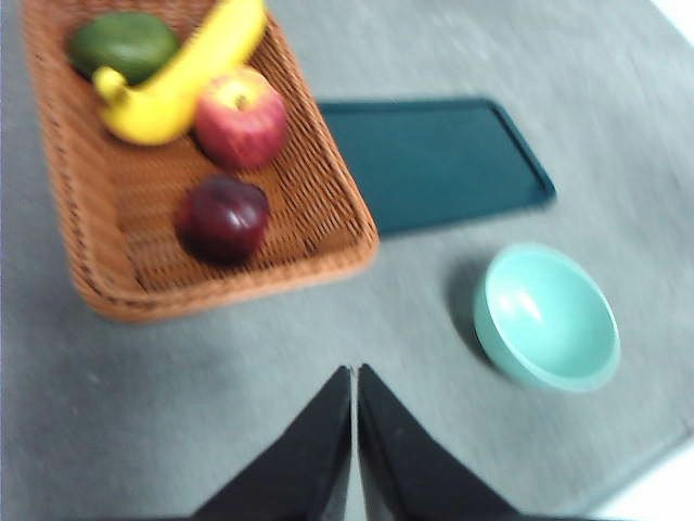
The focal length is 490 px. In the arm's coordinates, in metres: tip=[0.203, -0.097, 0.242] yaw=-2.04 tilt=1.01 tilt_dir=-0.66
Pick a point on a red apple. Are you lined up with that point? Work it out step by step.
Red apple: at (241, 117)
Going straight down, the gripper lands at: (250, 519)
Error right in the image ~ -0.047 m
Error up in the image ~ 0.245 m
Image right, in the arm's axes = (cos(yaw), sin(yaw)) = (cos(-2.04), sin(-2.04)) = (-0.452, -0.892)
Image up, in the arm's axes = (-sin(yaw), cos(yaw)) = (0.892, -0.452)
Move = error right * image right + error up * image up = -0.047 * (-0.452, -0.892) + 0.245 * (0.892, -0.452) = (0.240, -0.069) m
New position = tip + move = (0.203, -0.097) + (0.240, -0.069) = (0.443, -0.166) m
Distance to move = sqrt(0.240**2 + (-0.069)**2) = 0.250 m
Lined up (within 0.02 m)? 0.250 >= 0.02, so no
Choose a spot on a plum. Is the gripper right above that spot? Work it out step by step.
Plum: at (223, 217)
Going straight down, the gripper lands at: (250, 519)
Error right in the image ~ -0.047 m
Error up in the image ~ 0.163 m
Image right, in the arm's axes = (cos(yaw), sin(yaw)) = (cos(-2.04), sin(-2.04)) = (-0.452, -0.892)
Image up, in the arm's axes = (-sin(yaw), cos(yaw)) = (0.892, -0.452)
Move = error right * image right + error up * image up = -0.047 * (-0.452, -0.892) + 0.163 * (0.892, -0.452) = (0.167, -0.032) m
New position = tip + move = (0.203, -0.097) + (0.167, -0.032) = (0.370, -0.129) m
Distance to move = sqrt(0.167**2 + (-0.032)**2) = 0.170 m
Lined up (within 0.02 m)? 0.170 >= 0.02, so no
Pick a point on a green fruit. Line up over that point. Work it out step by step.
Green fruit: at (123, 45)
Going straight down, the gripper lands at: (250, 519)
Error right in the image ~ -0.141 m
Error up in the image ~ 0.301 m
Image right, in the arm's axes = (cos(yaw), sin(yaw)) = (cos(-2.04), sin(-2.04)) = (-0.452, -0.892)
Image up, in the arm's axes = (-sin(yaw), cos(yaw)) = (0.892, -0.452)
Move = error right * image right + error up * image up = -0.141 * (-0.452, -0.892) + 0.301 * (0.892, -0.452) = (0.332, -0.010) m
New position = tip + move = (0.203, -0.097) + (0.332, -0.010) = (0.535, -0.107) m
Distance to move = sqrt(0.332**2 + (-0.010)**2) = 0.332 m
Lined up to begin with (within 0.02 m)? 0.332 >= 0.02, so no
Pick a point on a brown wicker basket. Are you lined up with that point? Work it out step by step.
Brown wicker basket: at (98, 195)
Going straight down, the gripper lands at: (250, 519)
Error right in the image ~ -0.128 m
Error up in the image ~ 0.180 m
Image right, in the arm's axes = (cos(yaw), sin(yaw)) = (cos(-2.04), sin(-2.04)) = (-0.452, -0.892)
Image up, in the arm's axes = (-sin(yaw), cos(yaw)) = (0.892, -0.452)
Move = error right * image right + error up * image up = -0.128 * (-0.452, -0.892) + 0.180 * (0.892, -0.452) = (0.218, 0.033) m
New position = tip + move = (0.203, -0.097) + (0.218, 0.033) = (0.421, -0.064) m
Distance to move = sqrt(0.218**2 + 0.033**2) = 0.220 m
Lined up (within 0.02 m)? 0.220 >= 0.02, so no
